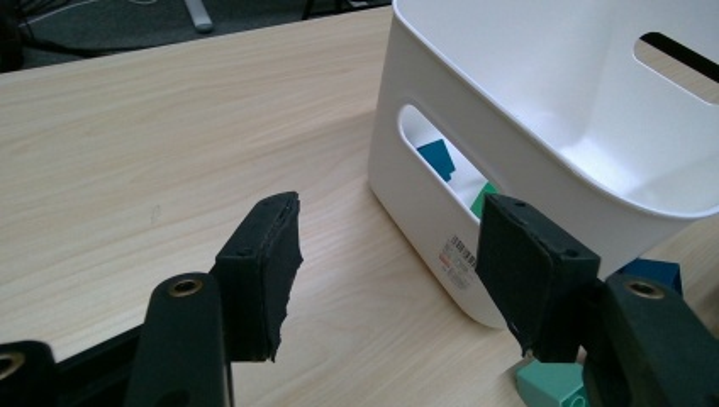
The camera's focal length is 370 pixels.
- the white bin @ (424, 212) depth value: 231 mm
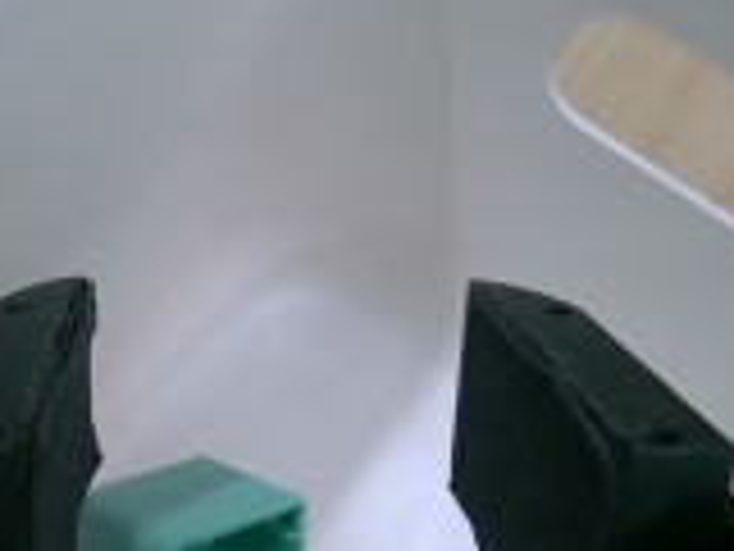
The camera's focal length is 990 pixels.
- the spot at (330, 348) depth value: 248 mm
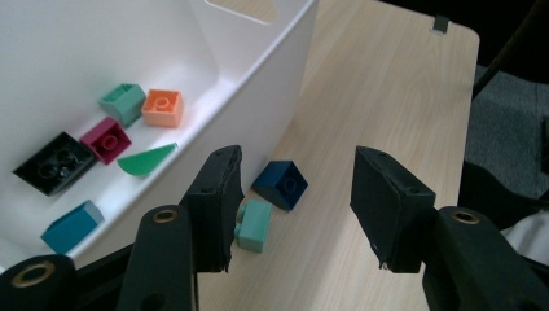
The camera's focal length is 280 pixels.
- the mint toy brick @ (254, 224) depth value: 213 mm
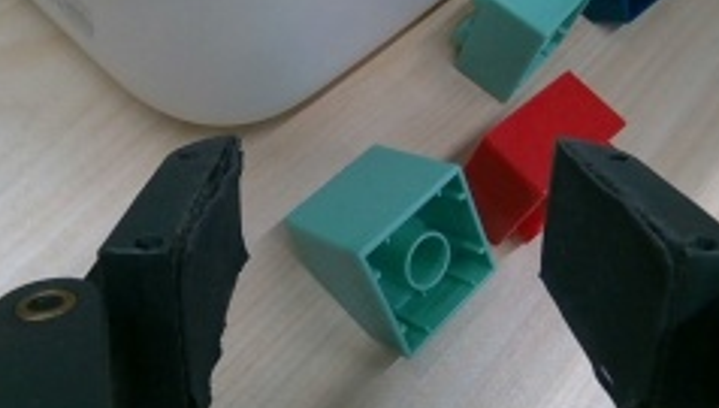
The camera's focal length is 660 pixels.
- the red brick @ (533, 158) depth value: 146 mm
